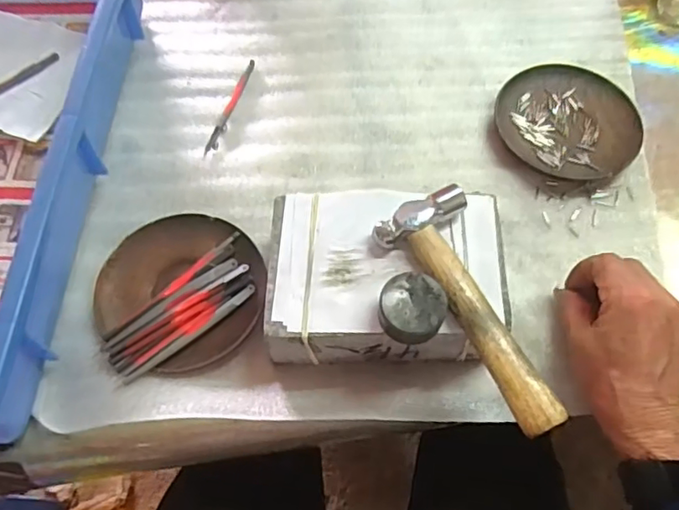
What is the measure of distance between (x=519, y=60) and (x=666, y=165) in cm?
15.3

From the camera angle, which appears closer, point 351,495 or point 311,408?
point 311,408

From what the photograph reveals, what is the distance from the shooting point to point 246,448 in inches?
15.40

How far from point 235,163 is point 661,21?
16.64 inches

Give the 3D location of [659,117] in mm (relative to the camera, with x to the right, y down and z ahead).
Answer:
(271, -116, 494)

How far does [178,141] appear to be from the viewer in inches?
18.66

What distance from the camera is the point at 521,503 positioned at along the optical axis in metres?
0.42

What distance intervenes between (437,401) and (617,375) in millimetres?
108

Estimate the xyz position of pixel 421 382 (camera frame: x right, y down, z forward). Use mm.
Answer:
(54, 84, 384)

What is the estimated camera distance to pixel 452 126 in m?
0.48

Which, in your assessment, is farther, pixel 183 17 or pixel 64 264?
pixel 183 17

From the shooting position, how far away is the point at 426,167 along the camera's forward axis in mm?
462

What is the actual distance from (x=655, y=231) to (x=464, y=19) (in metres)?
0.26

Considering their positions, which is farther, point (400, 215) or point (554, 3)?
point (554, 3)

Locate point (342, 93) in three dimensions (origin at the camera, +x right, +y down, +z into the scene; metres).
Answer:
(0.002, -0.136, 0.492)

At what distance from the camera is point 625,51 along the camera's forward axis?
52.1 cm

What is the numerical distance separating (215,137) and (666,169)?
0.36m

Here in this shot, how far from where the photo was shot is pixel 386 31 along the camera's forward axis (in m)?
0.53

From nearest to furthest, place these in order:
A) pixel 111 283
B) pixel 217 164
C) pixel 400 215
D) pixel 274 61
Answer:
pixel 400 215 < pixel 111 283 < pixel 217 164 < pixel 274 61

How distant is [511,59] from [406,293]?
0.974 ft

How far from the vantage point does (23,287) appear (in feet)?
1.10

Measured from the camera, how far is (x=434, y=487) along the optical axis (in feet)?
1.54

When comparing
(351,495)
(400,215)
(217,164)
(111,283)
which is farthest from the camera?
(351,495)
